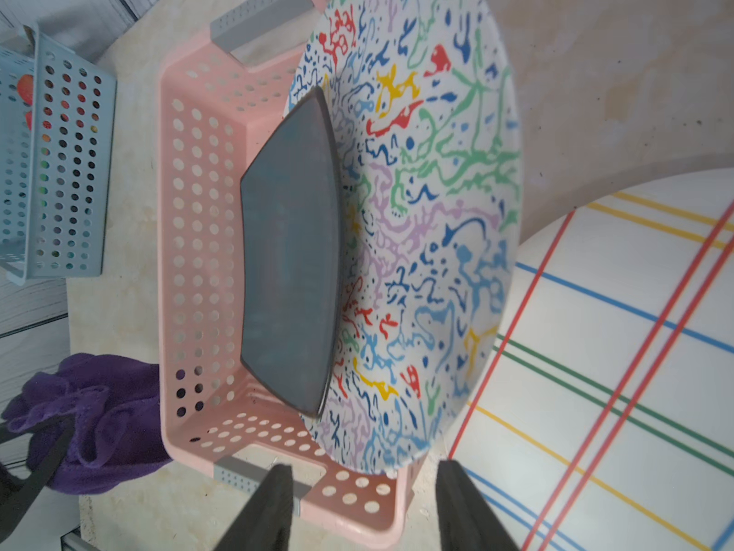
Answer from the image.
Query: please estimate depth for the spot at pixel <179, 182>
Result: 9.9in
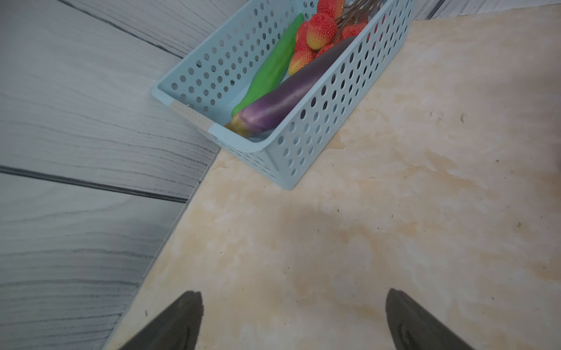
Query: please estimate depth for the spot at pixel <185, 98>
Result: 9.6in
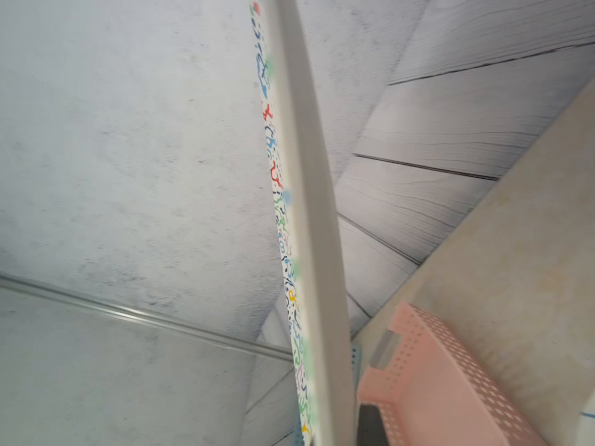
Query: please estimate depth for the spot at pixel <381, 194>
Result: 22.5in
